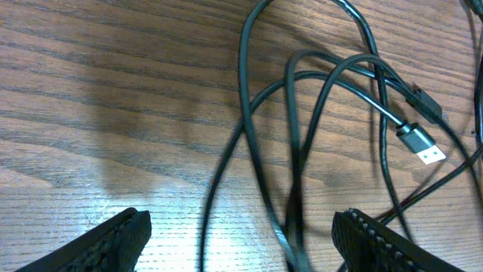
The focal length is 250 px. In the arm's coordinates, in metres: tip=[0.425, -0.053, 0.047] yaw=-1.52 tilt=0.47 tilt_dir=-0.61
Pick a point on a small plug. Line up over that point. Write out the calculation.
Small plug: pixel (413, 135)
Spot straight below the gripper: (214, 184)
Offset right in the picture ≈ 0.144 m
Offset up in the picture ≈ 0.029 m
Picture right, in the arm's axes = (cos(yaw), sin(yaw)) = (cos(-1.52), sin(-1.52)) = (0.051, -0.999)
Picture up, in the arm's axes = (-sin(yaw), cos(yaw)) = (0.999, 0.051)
Move = offset right · picture right + offset up · picture up = 0.144 · (0.051, -0.999) + 0.029 · (0.999, 0.051) = (0.036, -0.142) m
Target = tip + move = (0.425, -0.053) + (0.036, -0.142) = (0.461, -0.195) m
Distance to move = √(0.036² + (-0.142)²) = 0.146 m
Already lined up (within 0.02 m)? 0.146 ≥ 0.02, so no
